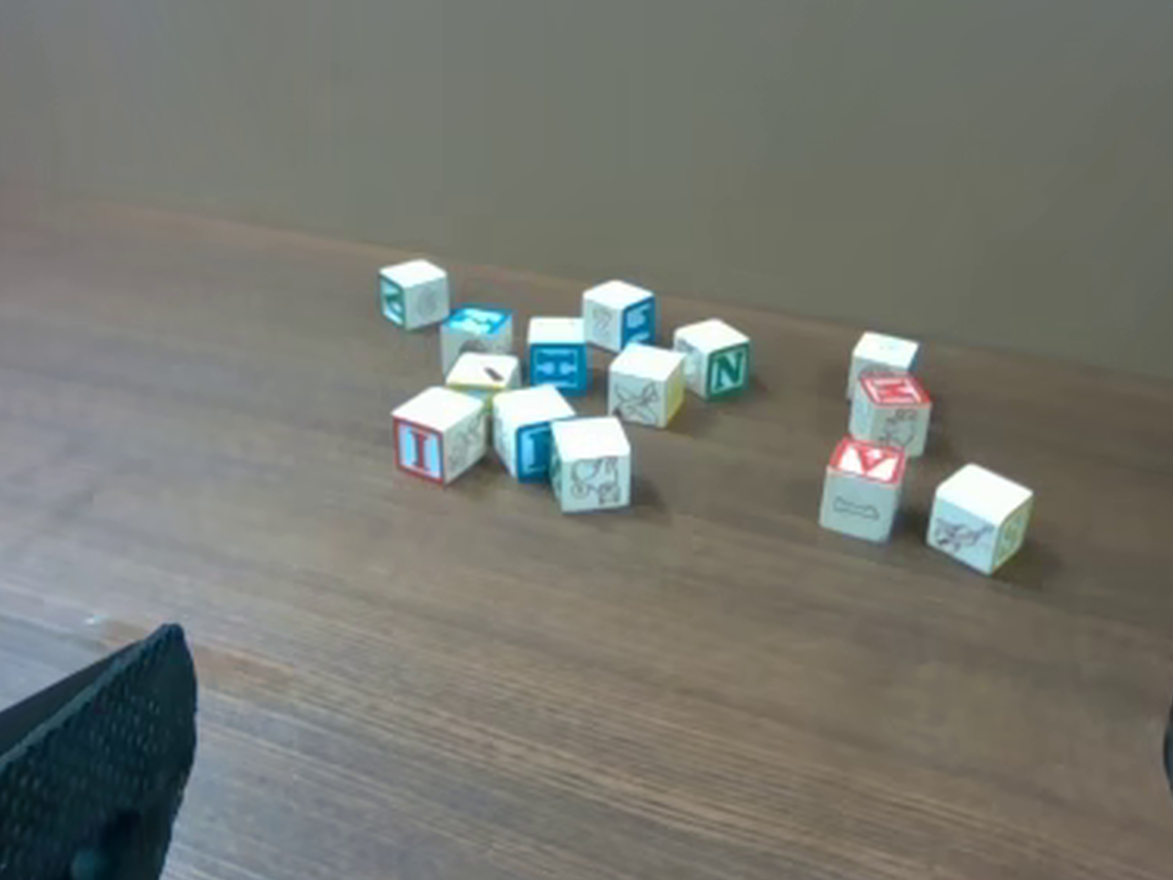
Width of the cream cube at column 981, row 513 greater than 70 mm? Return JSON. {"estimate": false}
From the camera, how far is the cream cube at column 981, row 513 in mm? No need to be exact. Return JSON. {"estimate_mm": 414}
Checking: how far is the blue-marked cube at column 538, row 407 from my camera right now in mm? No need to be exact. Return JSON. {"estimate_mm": 467}
